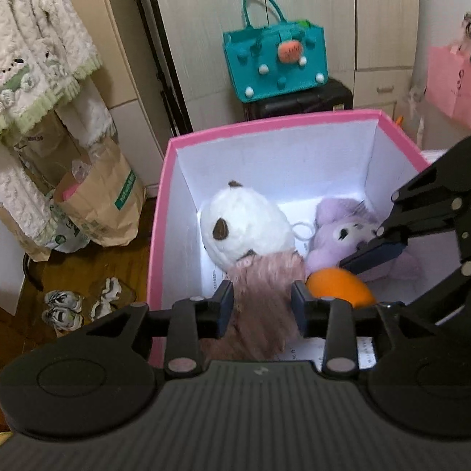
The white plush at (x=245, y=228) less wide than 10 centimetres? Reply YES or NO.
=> YES
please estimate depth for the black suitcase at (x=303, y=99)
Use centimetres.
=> 77.2 centimetres
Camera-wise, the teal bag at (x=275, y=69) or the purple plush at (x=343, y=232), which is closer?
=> The purple plush
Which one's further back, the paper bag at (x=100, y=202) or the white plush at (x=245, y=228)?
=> The paper bag
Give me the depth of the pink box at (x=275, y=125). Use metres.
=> 0.233 metres
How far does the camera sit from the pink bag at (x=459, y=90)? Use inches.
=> 27.4 inches
